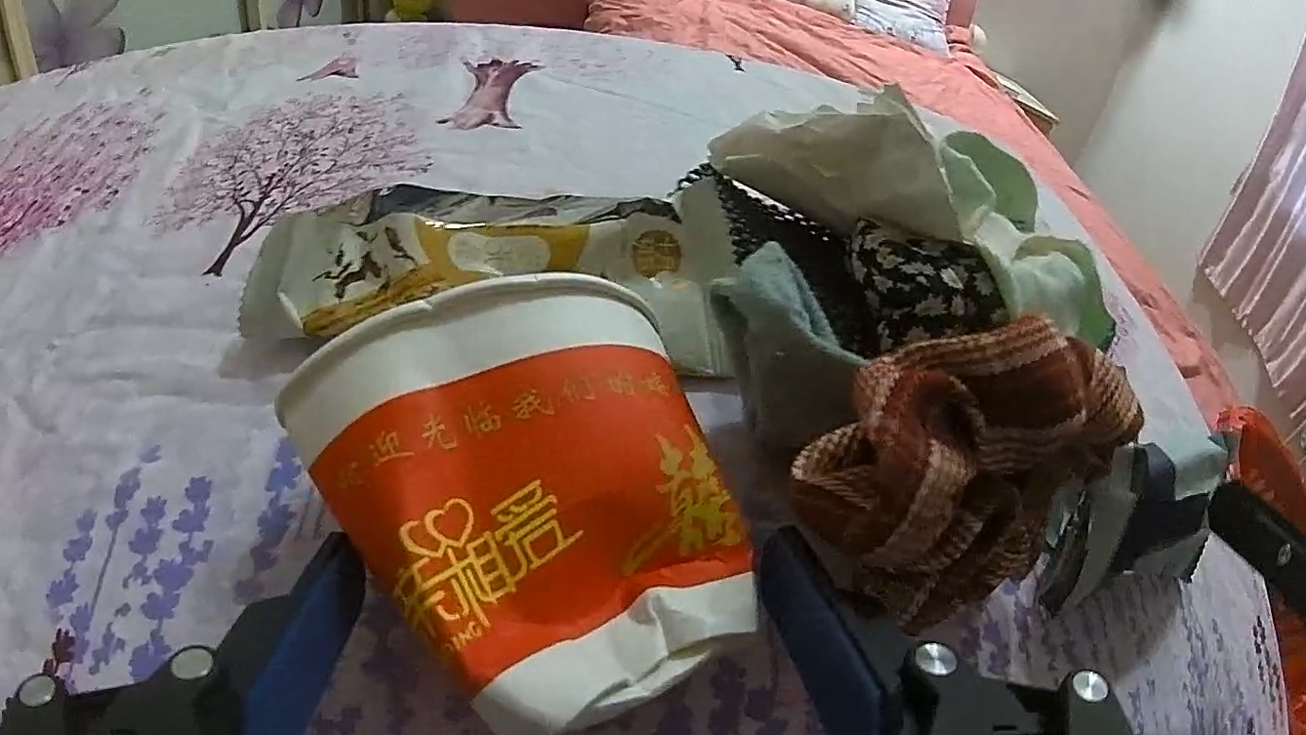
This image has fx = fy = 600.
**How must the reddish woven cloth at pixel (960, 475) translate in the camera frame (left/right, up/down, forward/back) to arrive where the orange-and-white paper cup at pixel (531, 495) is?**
72 mm left, then 2 mm down, then 10 mm forward

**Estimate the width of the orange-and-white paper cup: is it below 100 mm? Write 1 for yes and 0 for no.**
1

